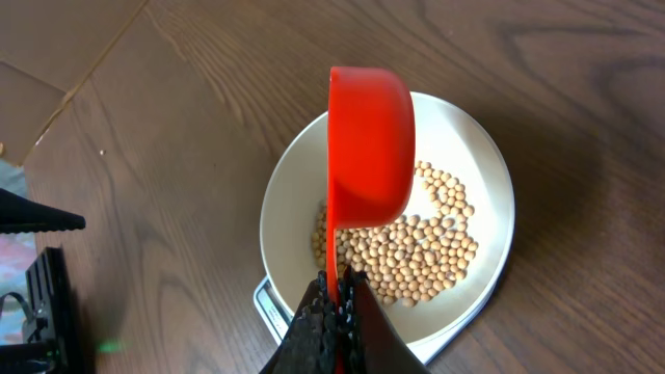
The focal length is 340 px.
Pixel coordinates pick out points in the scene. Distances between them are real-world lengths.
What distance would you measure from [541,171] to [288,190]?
0.201 metres

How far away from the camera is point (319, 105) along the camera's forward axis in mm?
395

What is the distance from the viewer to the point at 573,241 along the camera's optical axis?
0.795 feet

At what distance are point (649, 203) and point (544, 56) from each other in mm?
143

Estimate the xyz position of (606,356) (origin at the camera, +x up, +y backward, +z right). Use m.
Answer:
(-0.111, -0.215, 0.178)

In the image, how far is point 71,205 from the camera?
0.604 metres

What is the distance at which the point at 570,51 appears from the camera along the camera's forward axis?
0.930 feet

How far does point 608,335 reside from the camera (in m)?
0.218

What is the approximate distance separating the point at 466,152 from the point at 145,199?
1.517 feet

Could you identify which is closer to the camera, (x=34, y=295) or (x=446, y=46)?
(x=446, y=46)

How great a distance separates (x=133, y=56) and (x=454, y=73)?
2.074 feet

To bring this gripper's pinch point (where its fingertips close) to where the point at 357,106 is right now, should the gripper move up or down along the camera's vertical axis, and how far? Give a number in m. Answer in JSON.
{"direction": "up", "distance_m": 0.058}

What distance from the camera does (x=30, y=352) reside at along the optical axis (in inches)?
17.20

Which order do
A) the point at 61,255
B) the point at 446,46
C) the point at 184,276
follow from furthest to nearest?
the point at 61,255
the point at 184,276
the point at 446,46

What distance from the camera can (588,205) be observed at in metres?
0.245

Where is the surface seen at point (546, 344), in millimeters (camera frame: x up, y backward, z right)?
(-110, -231, 150)

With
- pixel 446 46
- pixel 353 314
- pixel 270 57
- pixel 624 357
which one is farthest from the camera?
pixel 270 57

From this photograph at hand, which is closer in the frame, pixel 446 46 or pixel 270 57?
pixel 446 46

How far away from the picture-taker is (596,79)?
0.267m

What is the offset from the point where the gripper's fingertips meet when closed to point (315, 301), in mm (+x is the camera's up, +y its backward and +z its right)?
(6, 10, -3)

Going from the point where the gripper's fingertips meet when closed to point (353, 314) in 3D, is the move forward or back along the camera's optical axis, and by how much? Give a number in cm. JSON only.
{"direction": "back", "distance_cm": 2.3}

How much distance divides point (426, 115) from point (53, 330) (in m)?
0.558

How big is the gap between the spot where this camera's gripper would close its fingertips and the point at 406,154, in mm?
50

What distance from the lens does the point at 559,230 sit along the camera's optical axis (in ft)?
0.814

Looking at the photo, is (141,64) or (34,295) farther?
(141,64)

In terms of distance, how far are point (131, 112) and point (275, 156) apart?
36.6cm

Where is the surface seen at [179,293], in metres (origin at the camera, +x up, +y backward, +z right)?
(-0.132, -0.408, -0.183)
